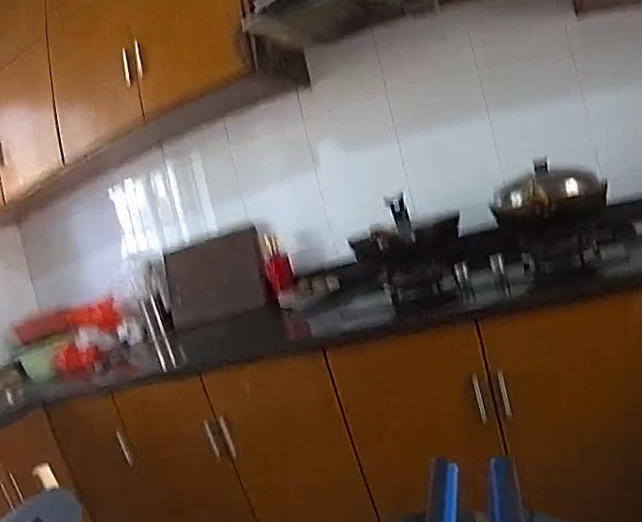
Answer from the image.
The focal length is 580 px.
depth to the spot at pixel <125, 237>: 2.2 metres.
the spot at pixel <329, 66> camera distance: 1.8 metres.
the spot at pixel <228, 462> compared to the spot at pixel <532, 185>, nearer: The spot at pixel <532, 185>.
